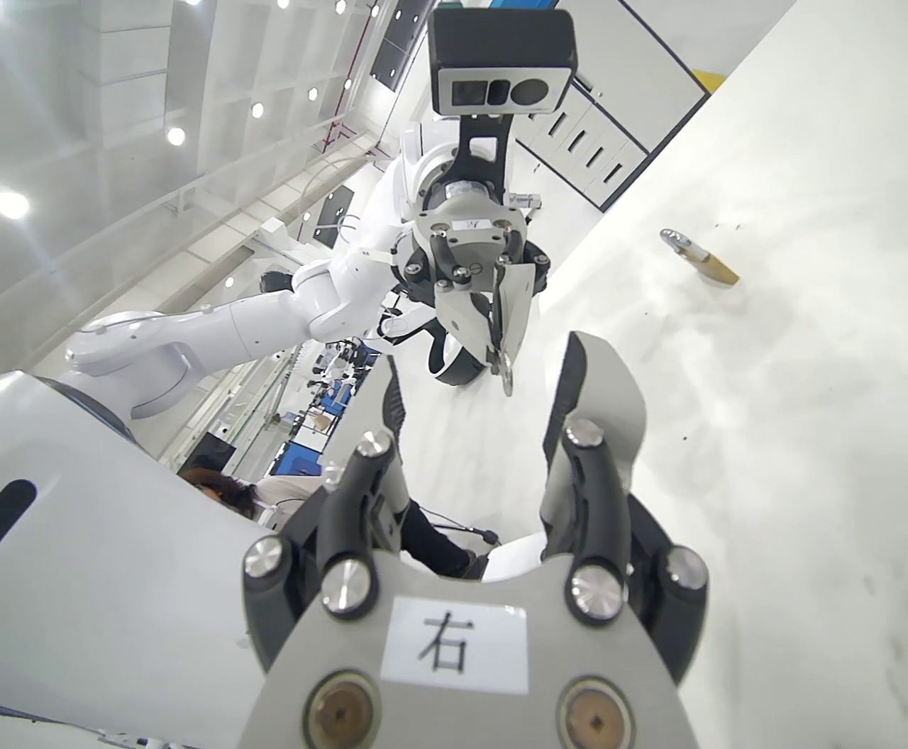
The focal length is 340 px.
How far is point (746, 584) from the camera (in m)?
0.161
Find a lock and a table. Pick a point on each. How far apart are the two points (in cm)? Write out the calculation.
Lock: at (701, 257), depth ≈ 25.4 cm
Table: at (795, 396), depth ≈ 18.3 cm
Gap across the image ≈ 9.9 cm
Depth gap = 25.4 − 18.3 = 7.1 cm
Total distance = √(gap across the image² + depth gap²) = √(9.9² + 7.1²) = 12.2 cm
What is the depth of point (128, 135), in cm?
279.2
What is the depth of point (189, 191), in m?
3.819
